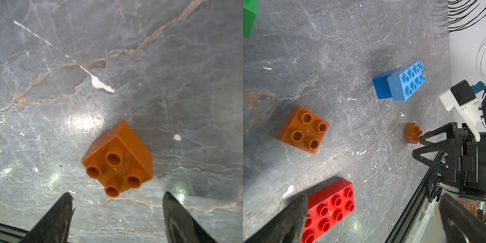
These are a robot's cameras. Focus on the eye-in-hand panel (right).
Prompt: State the distance between the gripper fingertips and the blue square seen at (381, 90).
Response: 15.2 centimeters.

